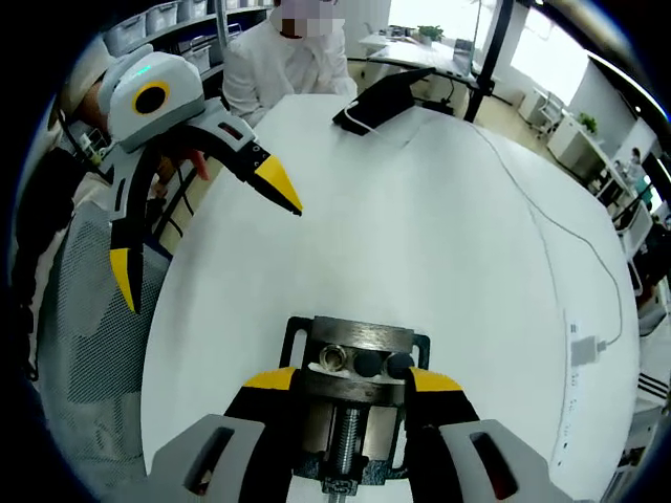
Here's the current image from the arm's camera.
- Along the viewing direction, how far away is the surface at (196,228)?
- about 24.7 centimetres
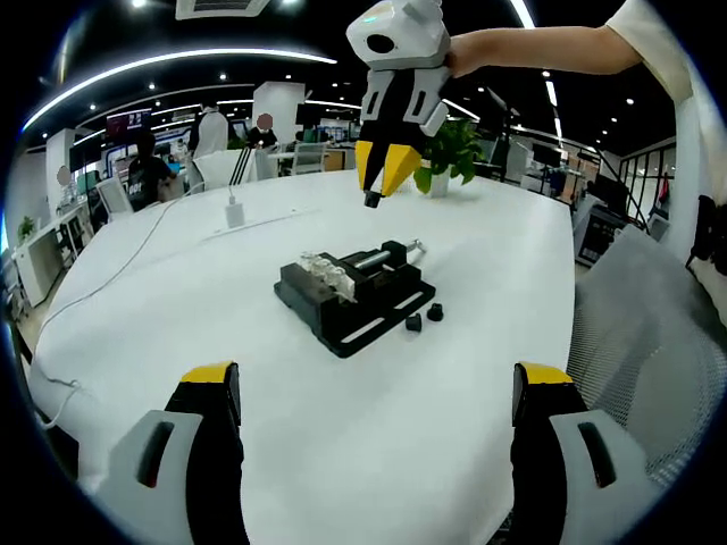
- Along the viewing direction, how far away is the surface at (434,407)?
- about 15.4 centimetres
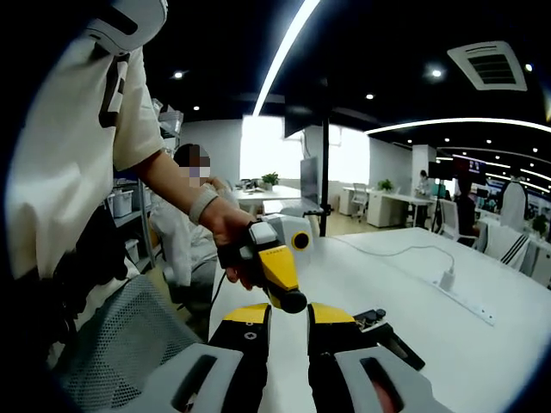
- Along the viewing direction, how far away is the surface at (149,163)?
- about 25.5 centimetres
